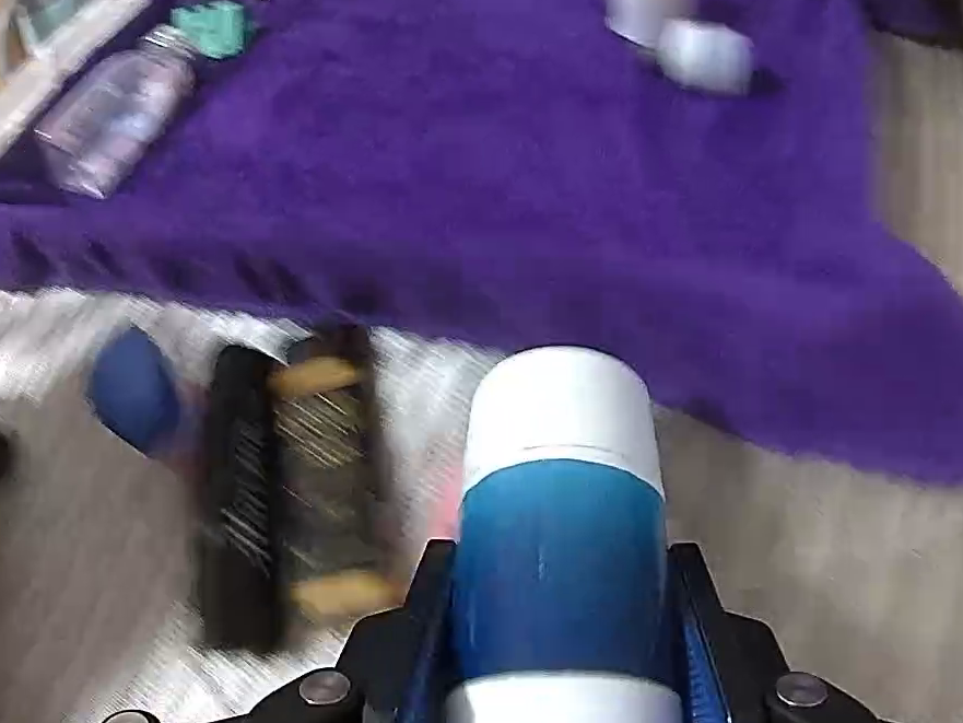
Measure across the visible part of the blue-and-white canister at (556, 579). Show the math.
Real size ≈ 3.2 cm
Opposite edges: (453, 579), (669, 579)
Size in pixels = 669 − 453 = 216 px
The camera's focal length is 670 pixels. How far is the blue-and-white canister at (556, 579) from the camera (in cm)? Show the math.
Depth = focal length × real size / size in pixels = 670 × 3.2 / 216 = 9.9 cm
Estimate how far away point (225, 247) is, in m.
0.152
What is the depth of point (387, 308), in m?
0.161
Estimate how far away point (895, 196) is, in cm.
18.7
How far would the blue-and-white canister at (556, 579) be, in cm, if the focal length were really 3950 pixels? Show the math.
Depth = focal length × real size / size in pixels = 3950 × 3.2 / 216 = 58.5 cm
